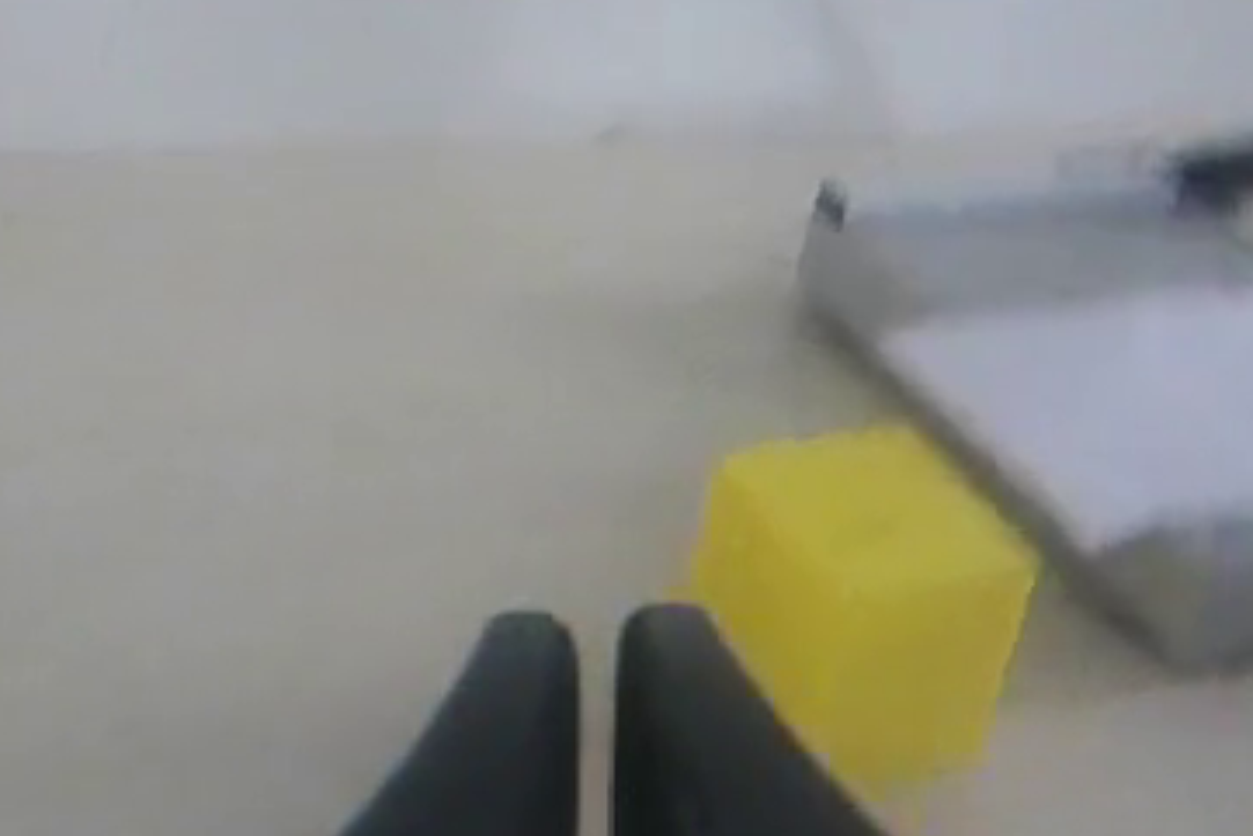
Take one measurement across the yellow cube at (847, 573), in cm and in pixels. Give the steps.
Physical span ≈ 9.5 cm
Endpoints: (730, 456), (990, 716)
Apparent span = √((990 - 730)² + (716 - 456)²) = 368 px
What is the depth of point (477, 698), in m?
0.105
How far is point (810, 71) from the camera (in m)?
0.778
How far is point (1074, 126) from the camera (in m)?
0.854
